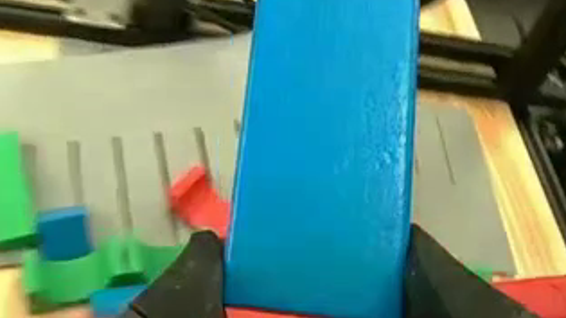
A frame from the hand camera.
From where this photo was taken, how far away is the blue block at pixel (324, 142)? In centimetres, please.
I'd estimate 10.1 cm.
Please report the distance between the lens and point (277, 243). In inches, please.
3.8 in, roughly.
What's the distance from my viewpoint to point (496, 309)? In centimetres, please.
Depth: 7.5 cm.
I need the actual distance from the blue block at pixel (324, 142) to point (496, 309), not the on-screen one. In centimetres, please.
Close to 3.9 cm.
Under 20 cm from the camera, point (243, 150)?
yes
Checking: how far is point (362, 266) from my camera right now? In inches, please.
It's about 3.8 in away.
